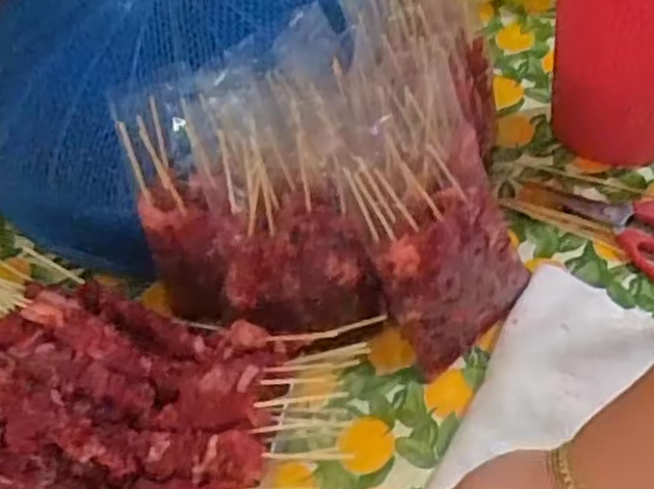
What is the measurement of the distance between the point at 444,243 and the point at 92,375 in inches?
11.38

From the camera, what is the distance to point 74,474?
21.78 inches

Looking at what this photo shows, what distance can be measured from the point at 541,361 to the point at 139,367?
32.2 cm

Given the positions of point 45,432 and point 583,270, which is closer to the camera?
point 45,432

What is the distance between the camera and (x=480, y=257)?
2.088 feet

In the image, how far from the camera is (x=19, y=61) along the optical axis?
758 millimetres

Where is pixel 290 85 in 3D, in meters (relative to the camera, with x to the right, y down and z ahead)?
(-0.029, -0.131, 0.638)

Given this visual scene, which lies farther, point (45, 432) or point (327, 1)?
point (327, 1)

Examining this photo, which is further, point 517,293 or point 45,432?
point 517,293

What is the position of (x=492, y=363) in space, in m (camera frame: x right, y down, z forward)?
(0.138, 0.099, 0.636)

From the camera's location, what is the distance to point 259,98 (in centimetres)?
59.9

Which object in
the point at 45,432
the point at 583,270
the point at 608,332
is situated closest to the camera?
the point at 45,432

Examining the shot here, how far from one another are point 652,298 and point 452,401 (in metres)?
0.205

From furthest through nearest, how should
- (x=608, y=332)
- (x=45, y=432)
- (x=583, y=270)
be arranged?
1. (x=583, y=270)
2. (x=608, y=332)
3. (x=45, y=432)

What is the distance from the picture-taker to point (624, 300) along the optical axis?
675 millimetres

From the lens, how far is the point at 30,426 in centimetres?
56.3

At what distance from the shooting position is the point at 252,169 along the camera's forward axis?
597mm

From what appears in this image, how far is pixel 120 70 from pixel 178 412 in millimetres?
317

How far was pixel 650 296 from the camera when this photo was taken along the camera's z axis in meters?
0.676

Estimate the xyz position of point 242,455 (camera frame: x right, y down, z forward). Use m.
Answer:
(-0.056, 0.144, 0.532)

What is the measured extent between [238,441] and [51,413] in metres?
0.144

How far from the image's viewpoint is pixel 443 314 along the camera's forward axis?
628 millimetres

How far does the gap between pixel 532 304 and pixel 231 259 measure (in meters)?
0.262
